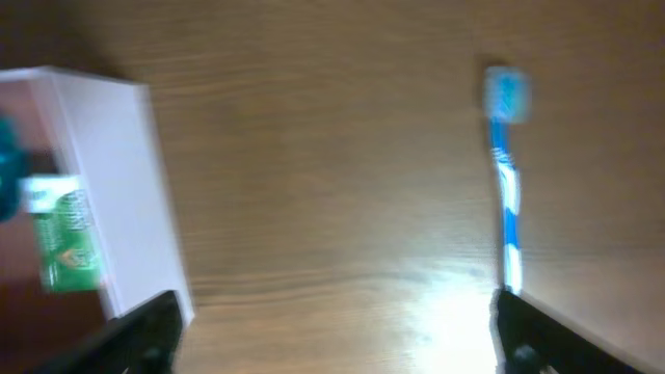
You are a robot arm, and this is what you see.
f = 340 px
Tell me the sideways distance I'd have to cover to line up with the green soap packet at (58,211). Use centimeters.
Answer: left 19.1 cm
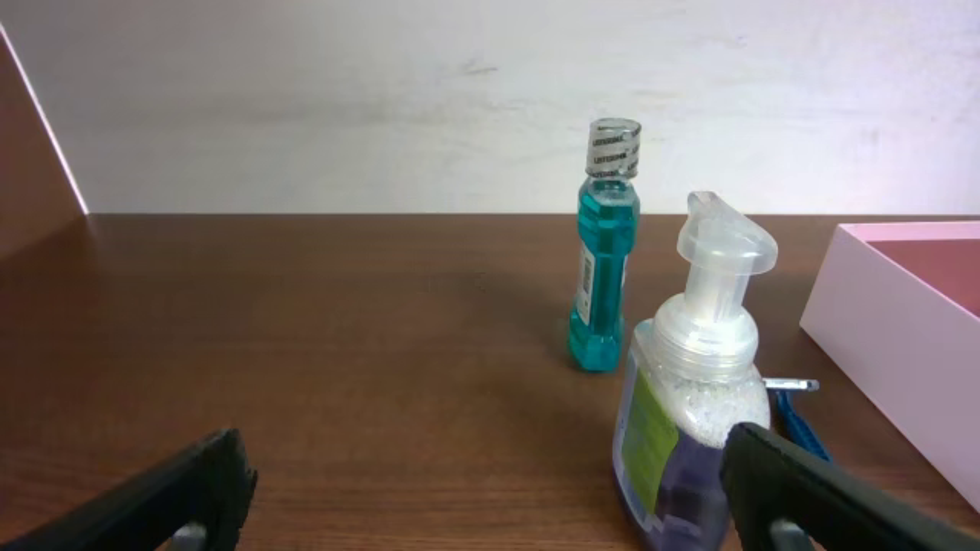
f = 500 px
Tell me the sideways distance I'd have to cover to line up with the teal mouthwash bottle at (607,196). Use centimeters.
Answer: right 7.3 cm
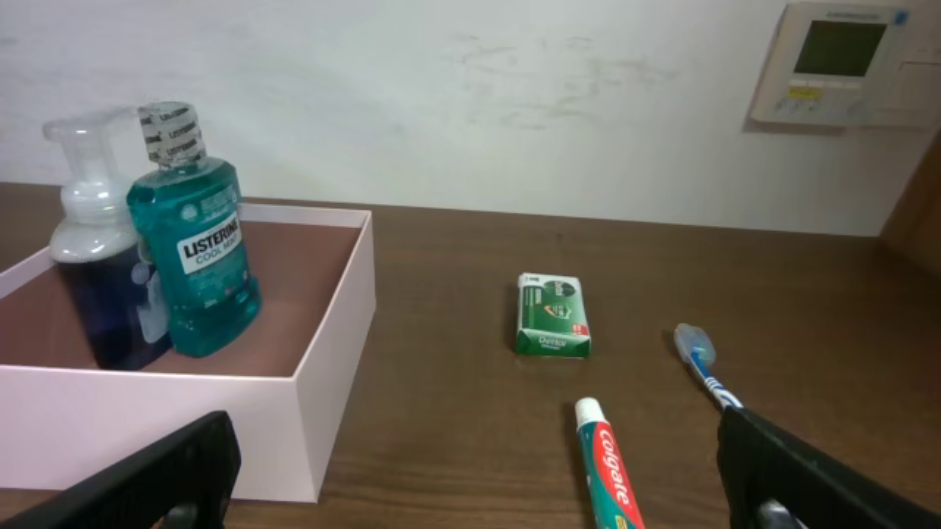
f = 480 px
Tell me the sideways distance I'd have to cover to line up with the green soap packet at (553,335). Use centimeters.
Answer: right 6.5 cm
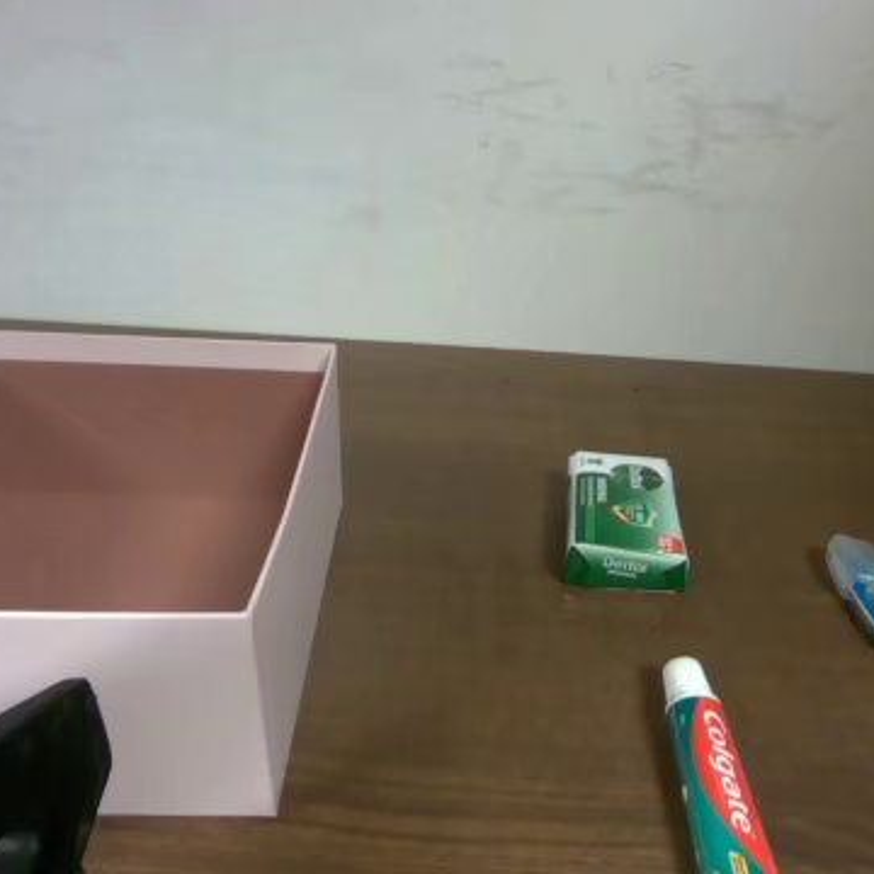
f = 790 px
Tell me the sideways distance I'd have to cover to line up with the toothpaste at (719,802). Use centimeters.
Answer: right 7.7 cm
